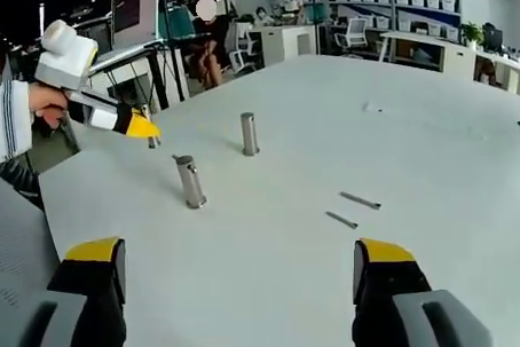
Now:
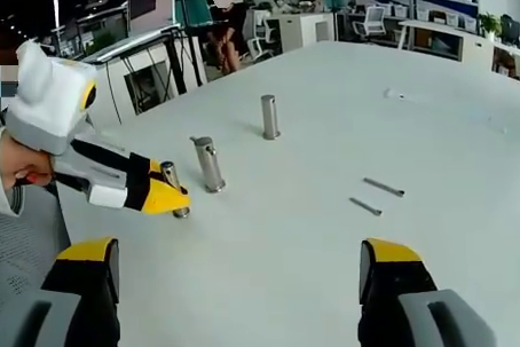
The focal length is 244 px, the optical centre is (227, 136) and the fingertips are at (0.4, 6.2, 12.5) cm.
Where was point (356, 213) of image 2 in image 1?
[333, 226]
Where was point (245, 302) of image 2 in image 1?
[229, 312]
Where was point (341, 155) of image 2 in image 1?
[319, 170]
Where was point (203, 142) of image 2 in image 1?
[184, 160]
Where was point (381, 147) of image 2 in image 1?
[359, 161]
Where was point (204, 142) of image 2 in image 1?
[185, 160]
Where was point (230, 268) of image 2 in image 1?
[213, 280]
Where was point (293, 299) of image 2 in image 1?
[275, 308]
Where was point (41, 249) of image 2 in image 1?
[32, 263]
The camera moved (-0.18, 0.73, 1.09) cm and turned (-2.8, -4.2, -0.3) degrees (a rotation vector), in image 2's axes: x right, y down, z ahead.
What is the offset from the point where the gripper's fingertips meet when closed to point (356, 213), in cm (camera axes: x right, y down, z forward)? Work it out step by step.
Match in image 1: (333, 226)
Lens distortion: too large to triangulate
Depth by eye ≈ 20.9 cm
Right of the camera ≈ 12.8 cm
Down from the camera ≈ 7.7 cm
Offset = (right, down, depth) - fingertips = (12.8, 7.7, 20.9) - (0.4, 6.2, 12.5) = (12.4, 1.5, 8.4) cm
Between the fingers? no
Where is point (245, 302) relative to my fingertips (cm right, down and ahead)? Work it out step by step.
Match in image 1: (229, 312)
Lens distortion: too large to triangulate
Depth by eye ≈ 15.6 cm
Right of the camera ≈ 1.4 cm
Down from the camera ≈ 12.9 cm
Offset = (right, down, depth) - fingertips = (1.4, 12.9, 15.6) - (0.4, 6.2, 12.5) = (1.0, 6.7, 3.1) cm
Between the fingers? no
